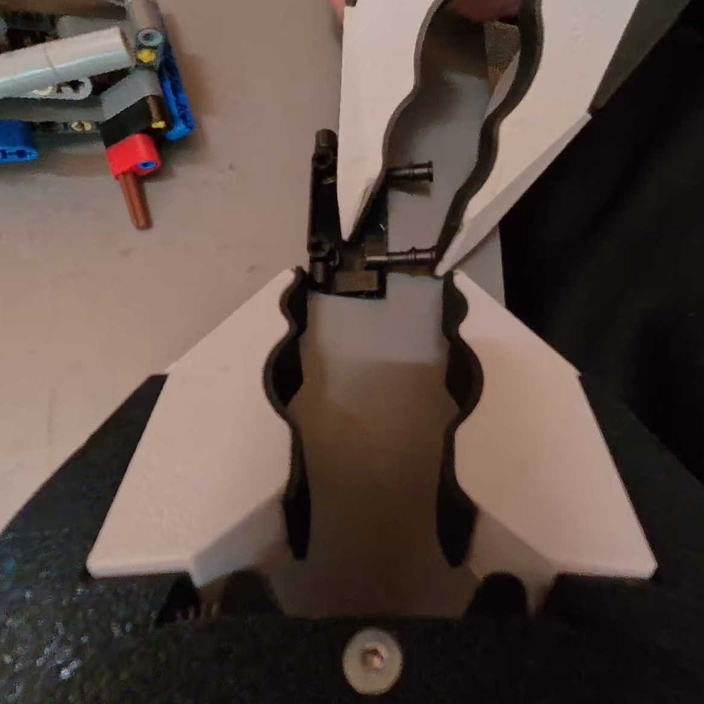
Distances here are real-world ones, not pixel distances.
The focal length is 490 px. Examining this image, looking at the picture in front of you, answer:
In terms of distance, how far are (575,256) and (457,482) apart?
0.141 metres

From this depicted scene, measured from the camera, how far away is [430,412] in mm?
156

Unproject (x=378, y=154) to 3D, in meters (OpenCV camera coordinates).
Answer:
(0.009, -0.057, 0.138)

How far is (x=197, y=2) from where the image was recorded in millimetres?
172

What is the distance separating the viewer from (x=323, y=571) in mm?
137

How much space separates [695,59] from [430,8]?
137mm

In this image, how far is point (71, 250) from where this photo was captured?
141 mm

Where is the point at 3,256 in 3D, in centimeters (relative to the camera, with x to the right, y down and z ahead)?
(-9.3, -2.6, 13.7)

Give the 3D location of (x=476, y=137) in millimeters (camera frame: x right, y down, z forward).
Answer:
(51, -87, 189)

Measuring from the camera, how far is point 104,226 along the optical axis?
145mm

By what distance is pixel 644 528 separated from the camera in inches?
2.62

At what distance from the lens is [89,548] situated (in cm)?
6.8

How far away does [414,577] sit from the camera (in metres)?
0.143

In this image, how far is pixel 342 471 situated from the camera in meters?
0.145
